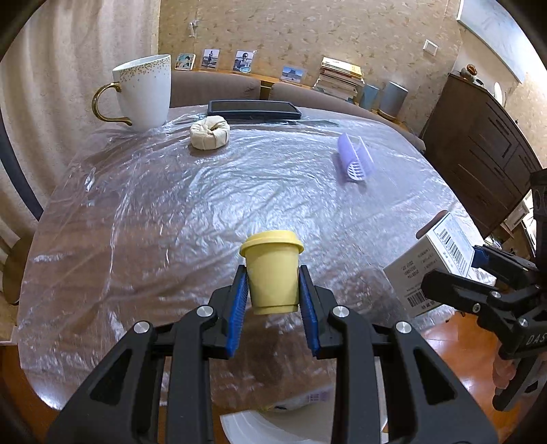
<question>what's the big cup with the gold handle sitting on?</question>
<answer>it's sitting on the table with the shiny clear plastic cover.</answer>
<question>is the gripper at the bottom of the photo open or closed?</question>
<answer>closed around something</answer>
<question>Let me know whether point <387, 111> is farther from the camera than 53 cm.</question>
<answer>Yes</answer>
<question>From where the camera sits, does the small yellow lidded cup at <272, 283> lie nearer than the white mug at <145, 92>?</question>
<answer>Yes</answer>
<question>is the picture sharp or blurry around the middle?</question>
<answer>it looks fairly sharp around the middle.</answer>
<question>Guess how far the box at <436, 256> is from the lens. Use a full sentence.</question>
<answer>The z-distance from the camera to the box at <436, 256> is 9.5 cm.</answer>
